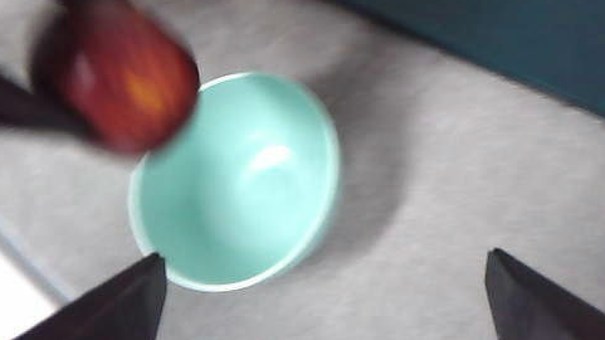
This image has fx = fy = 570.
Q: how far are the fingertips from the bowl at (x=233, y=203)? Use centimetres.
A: 23.7 centimetres
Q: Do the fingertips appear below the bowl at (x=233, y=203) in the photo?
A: yes
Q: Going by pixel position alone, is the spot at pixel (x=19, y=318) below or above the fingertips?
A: below
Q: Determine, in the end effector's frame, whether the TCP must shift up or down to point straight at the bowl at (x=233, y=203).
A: down
